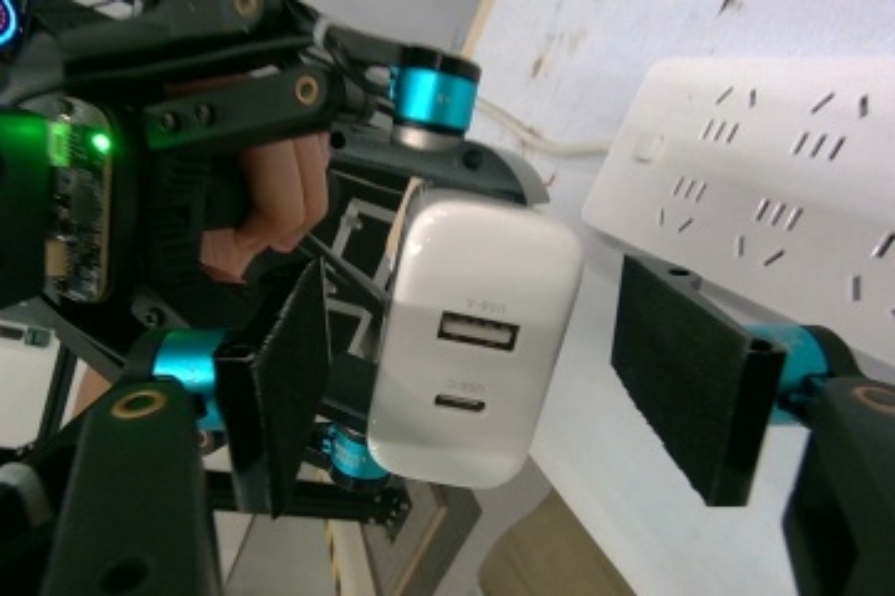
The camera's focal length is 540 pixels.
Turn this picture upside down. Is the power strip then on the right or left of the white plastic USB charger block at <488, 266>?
Left
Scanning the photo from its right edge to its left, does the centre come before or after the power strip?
After
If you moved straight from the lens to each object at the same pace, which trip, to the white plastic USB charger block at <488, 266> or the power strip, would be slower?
The power strip
